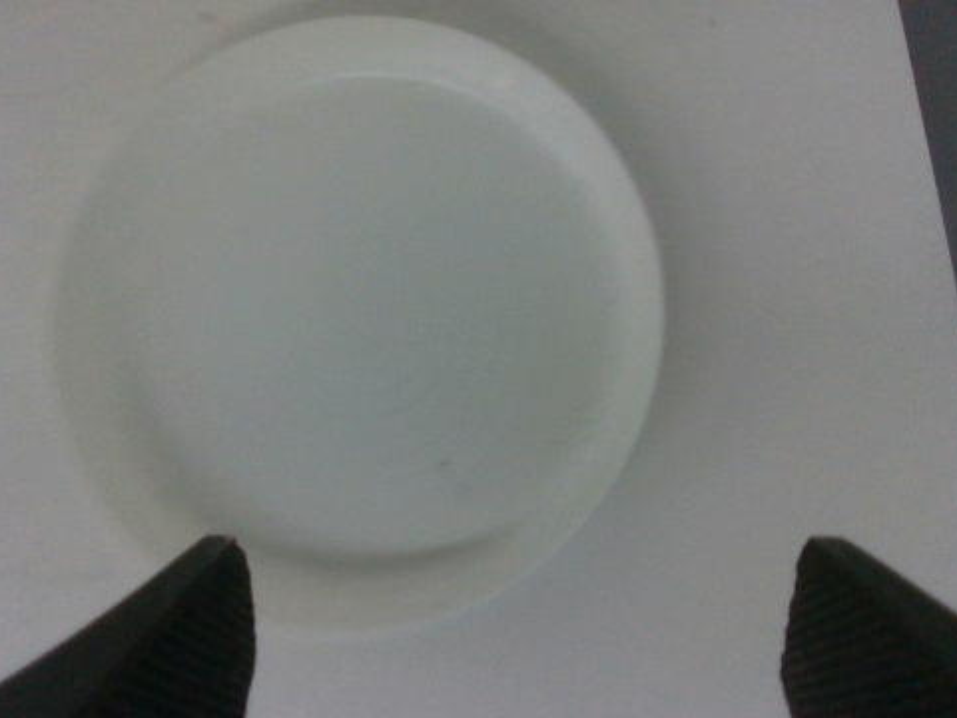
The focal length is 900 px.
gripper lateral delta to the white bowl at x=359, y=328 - Left: 1.7 in.
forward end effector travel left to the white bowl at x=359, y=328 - 6.8 in.
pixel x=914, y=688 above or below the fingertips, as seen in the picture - Below.
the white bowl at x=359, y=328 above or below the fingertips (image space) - Above.
